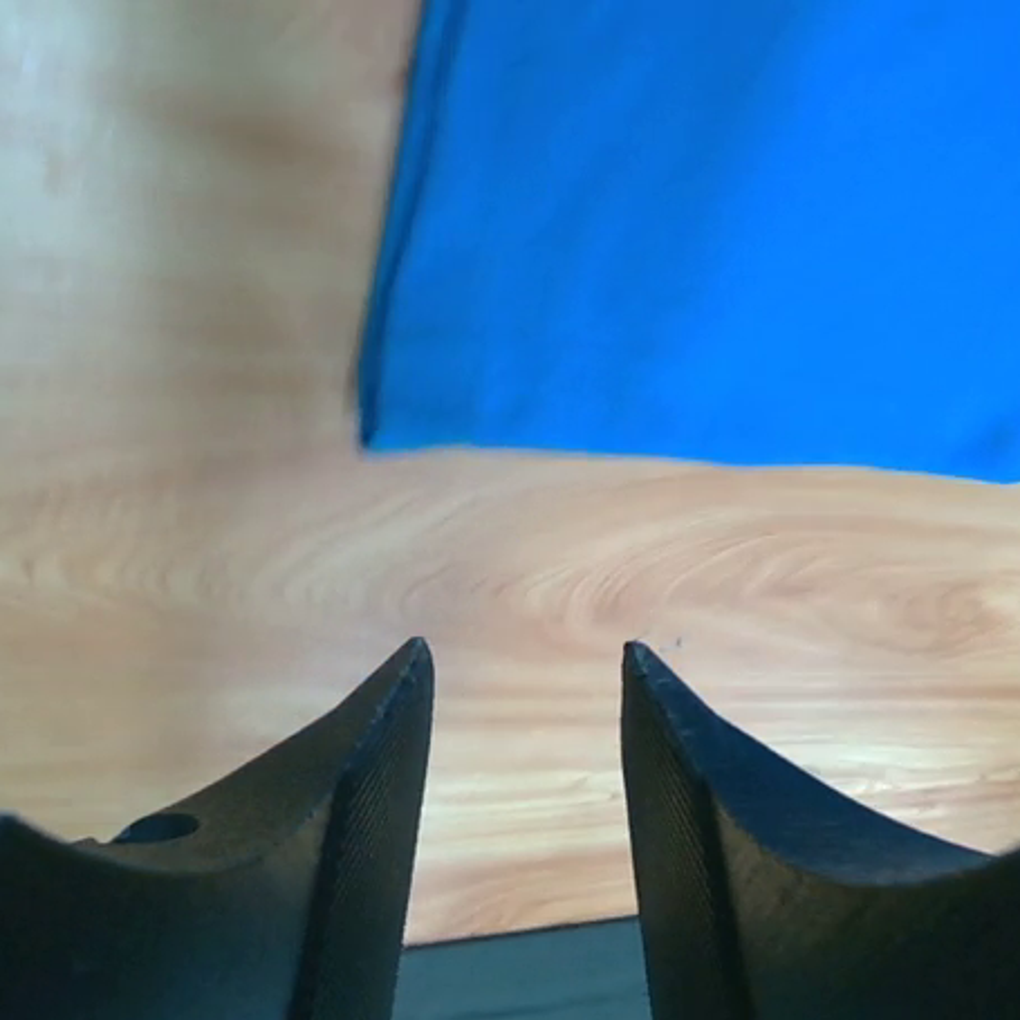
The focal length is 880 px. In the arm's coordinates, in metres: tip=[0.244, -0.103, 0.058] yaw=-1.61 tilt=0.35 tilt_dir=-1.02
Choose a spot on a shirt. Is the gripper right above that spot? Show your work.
Shirt: pixel (808, 223)
Where the gripper would land: (454, 489)
Offset right in the picture: about 0.074 m
Offset up in the picture: about 0.052 m
Picture right, in the arm's axes = (cos(yaw), sin(yaw)) = (cos(-1.61), sin(-1.61)) = (-0.039, -0.999)
Picture up, in the arm's axes = (-sin(yaw), cos(yaw)) = (0.999, -0.039)
Move = offset right * picture right + offset up * picture up = 0.074 * (-0.039, -0.999) + 0.052 * (0.999, -0.039) = (0.049, -0.076) m
Target = tip + move = (0.244, -0.103) + (0.049, -0.076) = (0.293, -0.179) m
Distance to move = sqrt(0.049^2 + (-0.076)^2) = 0.090 m
Lined up (within 0.02 m)? 0.090 >= 0.02, so no
